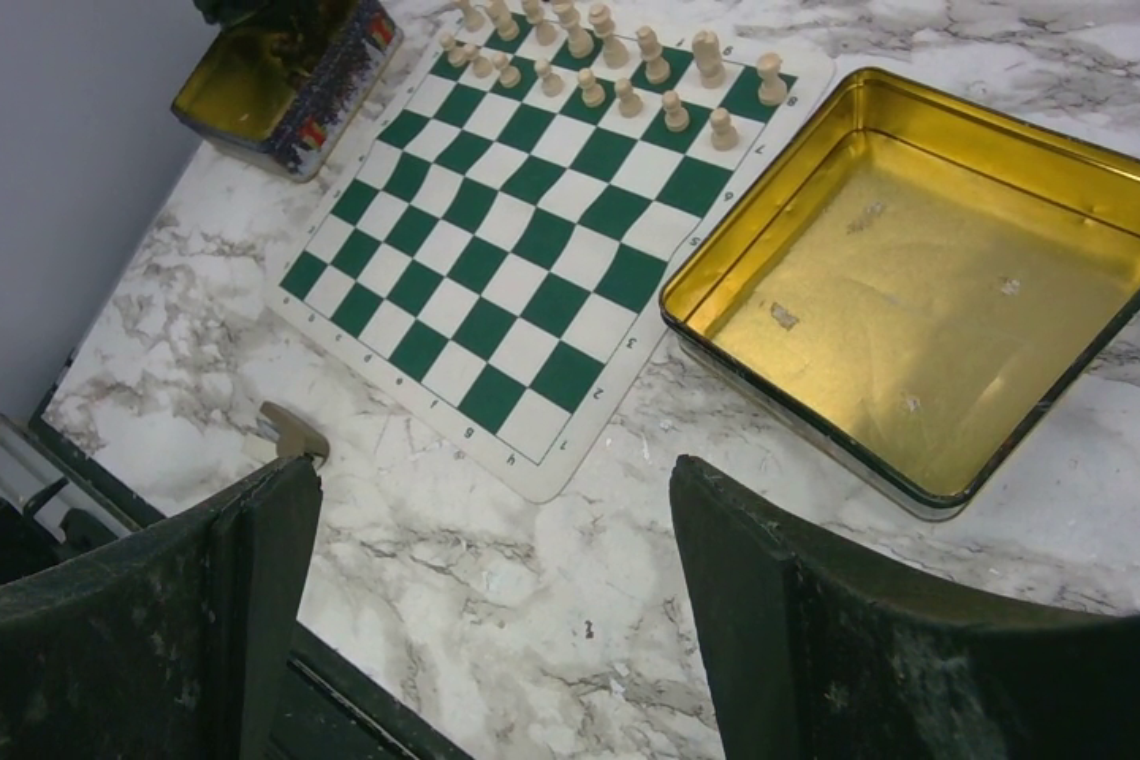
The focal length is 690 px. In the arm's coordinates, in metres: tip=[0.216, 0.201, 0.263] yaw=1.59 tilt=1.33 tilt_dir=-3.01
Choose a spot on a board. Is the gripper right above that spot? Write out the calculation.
Board: at (474, 269)
Where the gripper would land: (708, 601)
Offset right in the picture ≈ -0.134 m
Offset up in the picture ≈ 0.235 m
Picture right, in the arm's axes = (cos(yaw), sin(yaw)) = (cos(1.59), sin(1.59)) = (-0.019, 1.000)
Picture up, in the arm's axes = (-sin(yaw), cos(yaw)) = (-1.000, -0.019)
Move = offset right × picture right + offset up × picture up = -0.134 × (-0.019, 1.000) + 0.235 × (-1.000, -0.019) = (-0.232, -0.138) m
Target = tip + move = (0.216, 0.201) + (-0.232, -0.138) = (-0.016, 0.063) m
Distance to move = √((-0.232)² + (-0.138)²) = 0.270 m
Lined up (within 0.02 m)? 0.270 ≥ 0.02, so no
